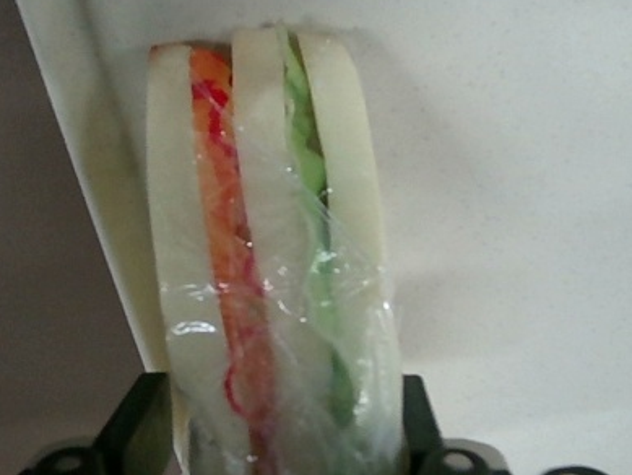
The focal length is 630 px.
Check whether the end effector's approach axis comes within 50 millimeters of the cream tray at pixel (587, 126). No.
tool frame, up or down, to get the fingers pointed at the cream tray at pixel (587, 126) Up.
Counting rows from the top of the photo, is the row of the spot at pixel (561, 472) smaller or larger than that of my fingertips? Larger.
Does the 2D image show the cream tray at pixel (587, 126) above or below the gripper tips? Above.
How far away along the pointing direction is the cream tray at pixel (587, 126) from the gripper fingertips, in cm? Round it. 2 centimeters forward.
